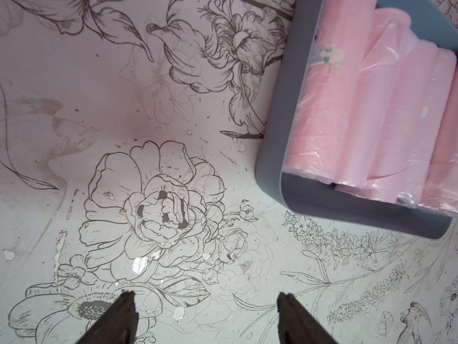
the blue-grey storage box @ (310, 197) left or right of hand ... right
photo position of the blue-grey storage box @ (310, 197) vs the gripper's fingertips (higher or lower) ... higher
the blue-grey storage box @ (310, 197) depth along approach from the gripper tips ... 12.2 cm
